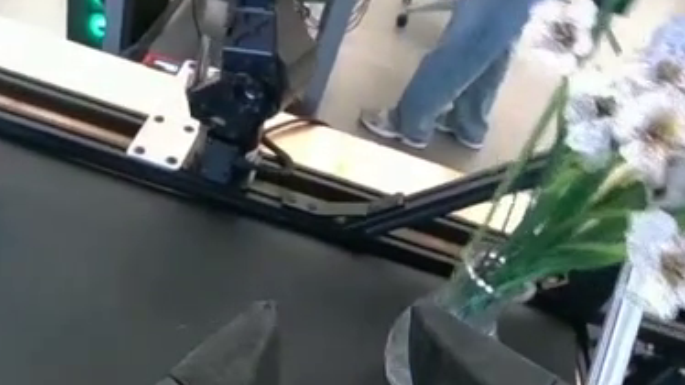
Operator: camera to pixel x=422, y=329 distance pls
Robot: Looks like 0.096 m.
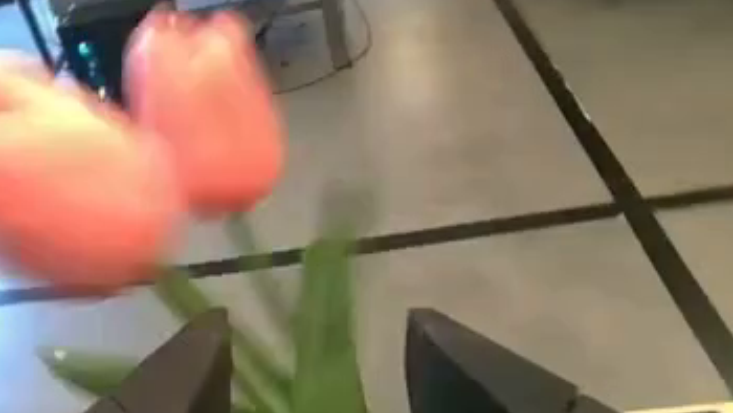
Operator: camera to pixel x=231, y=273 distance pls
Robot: Looks like 2.134 m.
